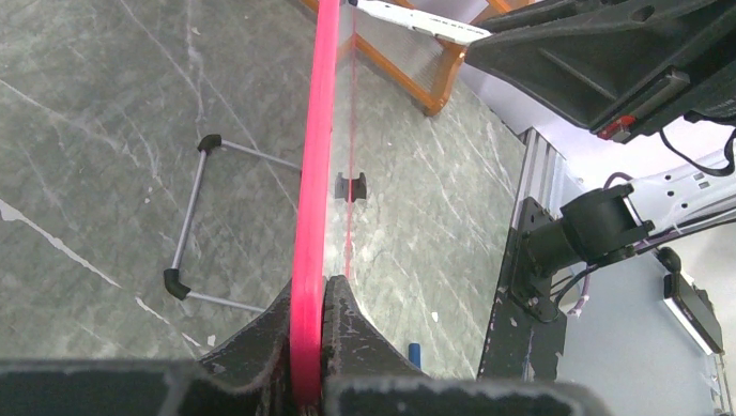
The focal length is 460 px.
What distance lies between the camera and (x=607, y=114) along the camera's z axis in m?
0.257

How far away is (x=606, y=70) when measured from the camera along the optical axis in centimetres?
24.1

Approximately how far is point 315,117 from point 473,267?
19.09 inches

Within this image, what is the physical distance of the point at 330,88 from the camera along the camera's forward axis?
0.382 ft

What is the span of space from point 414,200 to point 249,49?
0.250m

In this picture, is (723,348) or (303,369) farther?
(723,348)

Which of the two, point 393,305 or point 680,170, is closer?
point 393,305

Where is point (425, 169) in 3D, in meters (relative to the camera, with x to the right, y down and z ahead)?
(0.071, -0.048, 0.594)

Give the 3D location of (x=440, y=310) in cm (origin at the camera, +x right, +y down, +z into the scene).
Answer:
(7.7, 11.1, 49.9)

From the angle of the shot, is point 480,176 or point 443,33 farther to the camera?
point 480,176

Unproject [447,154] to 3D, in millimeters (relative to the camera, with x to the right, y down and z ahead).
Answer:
(107, -72, 641)

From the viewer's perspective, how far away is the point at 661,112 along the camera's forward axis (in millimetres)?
240

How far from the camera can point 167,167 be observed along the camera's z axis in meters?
0.374

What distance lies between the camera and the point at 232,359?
0.258 ft

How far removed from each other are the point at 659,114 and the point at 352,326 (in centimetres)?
21.9

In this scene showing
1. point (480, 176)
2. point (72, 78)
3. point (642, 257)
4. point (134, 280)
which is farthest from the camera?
point (642, 257)

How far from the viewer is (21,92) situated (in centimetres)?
32.8

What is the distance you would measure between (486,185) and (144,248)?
1.559ft

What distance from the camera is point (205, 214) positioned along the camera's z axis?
0.377 m

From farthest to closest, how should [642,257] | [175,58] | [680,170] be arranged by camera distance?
[642,257] → [680,170] → [175,58]

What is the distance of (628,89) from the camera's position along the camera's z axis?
0.798 ft

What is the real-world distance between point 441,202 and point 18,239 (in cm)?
43.9

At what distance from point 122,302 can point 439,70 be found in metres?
0.560
